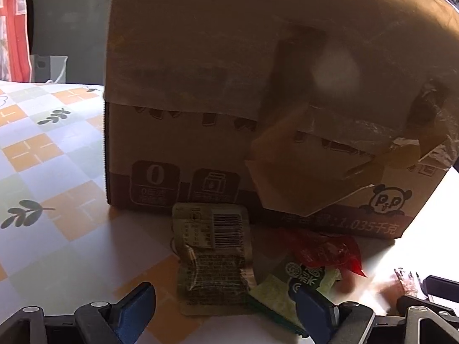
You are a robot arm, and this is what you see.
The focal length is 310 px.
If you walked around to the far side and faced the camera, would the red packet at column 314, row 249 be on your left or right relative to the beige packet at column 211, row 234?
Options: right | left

left

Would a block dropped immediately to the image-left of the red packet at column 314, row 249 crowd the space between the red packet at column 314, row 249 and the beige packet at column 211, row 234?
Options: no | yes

yes

